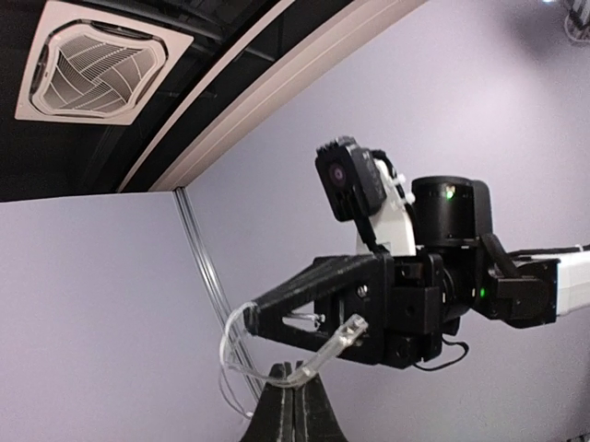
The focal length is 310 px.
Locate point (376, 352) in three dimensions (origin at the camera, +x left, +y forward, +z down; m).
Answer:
(-0.048, 0.163, 0.077)

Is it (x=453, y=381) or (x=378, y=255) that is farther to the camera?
(x=453, y=381)

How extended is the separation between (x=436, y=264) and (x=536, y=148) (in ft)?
1.368

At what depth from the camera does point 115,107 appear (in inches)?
73.35

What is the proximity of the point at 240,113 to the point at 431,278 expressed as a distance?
2.693 meters

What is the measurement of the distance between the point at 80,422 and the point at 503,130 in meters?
0.973

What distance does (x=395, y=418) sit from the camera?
0.585 meters

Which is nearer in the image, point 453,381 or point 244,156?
point 453,381

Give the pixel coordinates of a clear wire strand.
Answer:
(332, 348)

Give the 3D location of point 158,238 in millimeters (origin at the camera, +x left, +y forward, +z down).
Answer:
(366, 804, 58)

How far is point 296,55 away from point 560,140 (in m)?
2.086

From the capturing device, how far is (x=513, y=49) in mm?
393

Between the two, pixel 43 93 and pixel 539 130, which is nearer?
pixel 539 130

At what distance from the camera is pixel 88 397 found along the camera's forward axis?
490 mm

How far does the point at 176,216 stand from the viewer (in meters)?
0.877

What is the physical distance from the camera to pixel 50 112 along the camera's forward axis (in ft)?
5.097

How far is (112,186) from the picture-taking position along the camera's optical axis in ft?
10.100

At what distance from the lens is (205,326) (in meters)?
0.800
